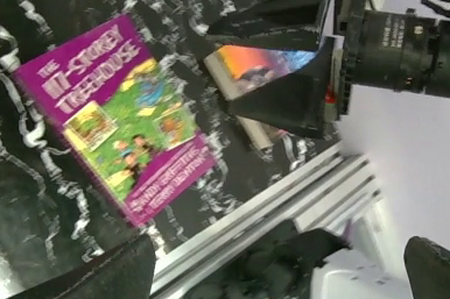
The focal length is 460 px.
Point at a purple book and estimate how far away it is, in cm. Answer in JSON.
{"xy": [99, 86], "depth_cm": 47.8}
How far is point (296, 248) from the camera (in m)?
0.51
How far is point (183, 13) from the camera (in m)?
0.59
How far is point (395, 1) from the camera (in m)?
0.64
